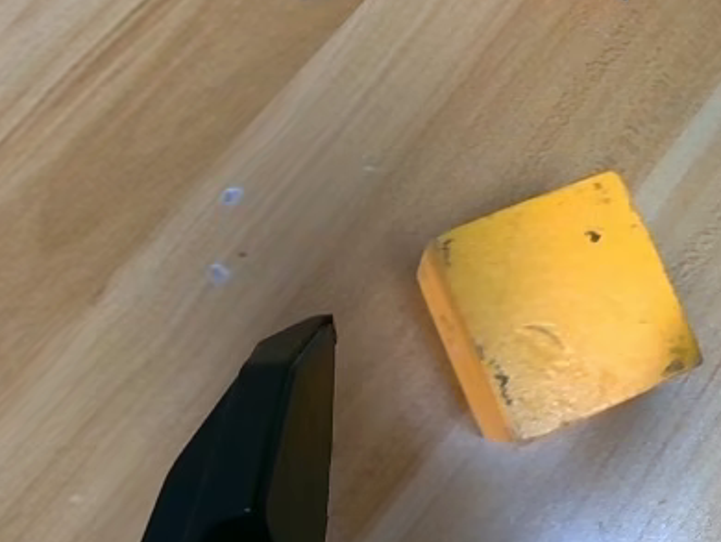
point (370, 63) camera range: 178 millimeters
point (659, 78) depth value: 175 millimeters
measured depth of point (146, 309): 168 millimeters
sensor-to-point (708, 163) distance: 170 millimeters
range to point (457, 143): 174 millimeters
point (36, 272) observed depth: 171 millimeters
